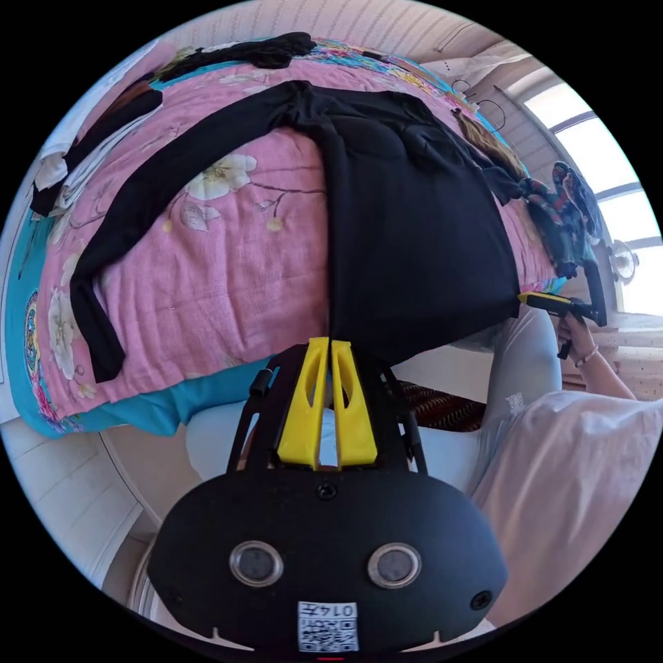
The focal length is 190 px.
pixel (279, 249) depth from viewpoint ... 17.9 cm
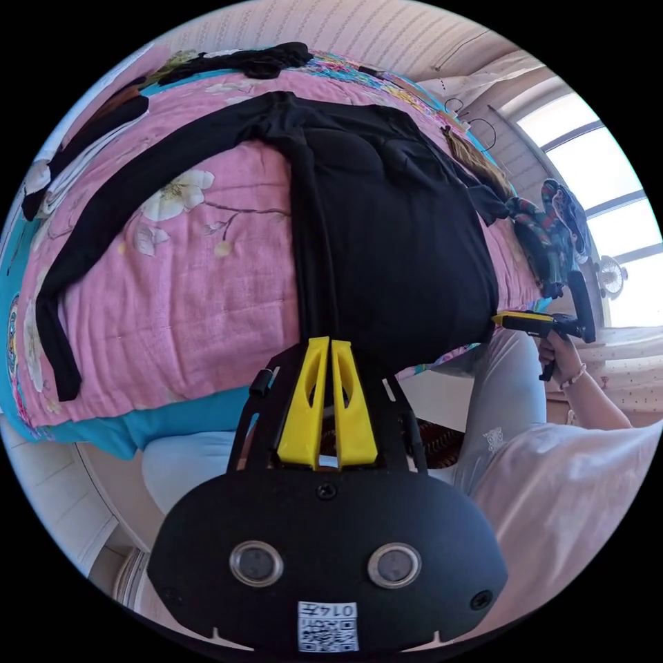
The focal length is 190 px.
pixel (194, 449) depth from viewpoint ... 17.2 cm
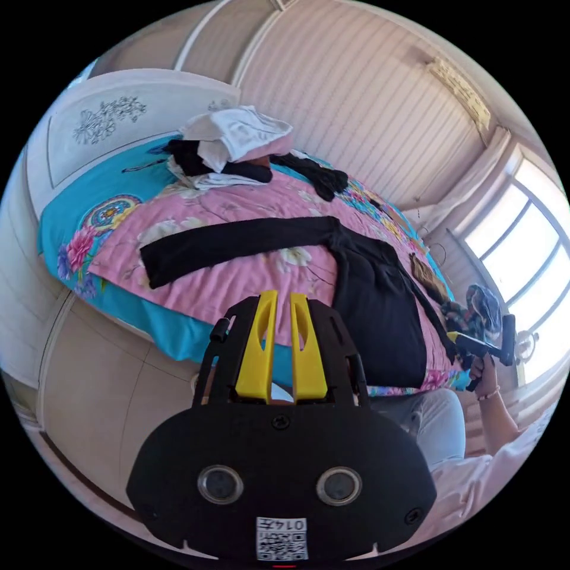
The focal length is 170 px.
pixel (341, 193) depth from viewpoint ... 97.8 cm
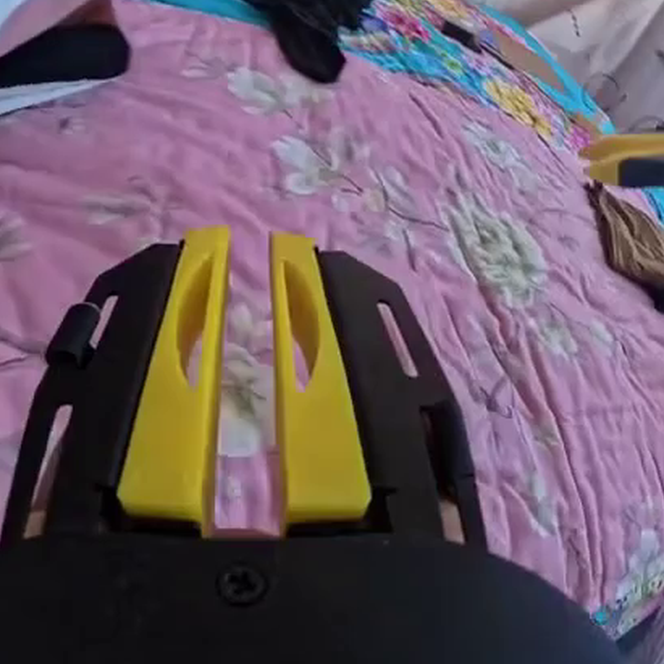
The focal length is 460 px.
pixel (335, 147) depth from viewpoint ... 55.0 cm
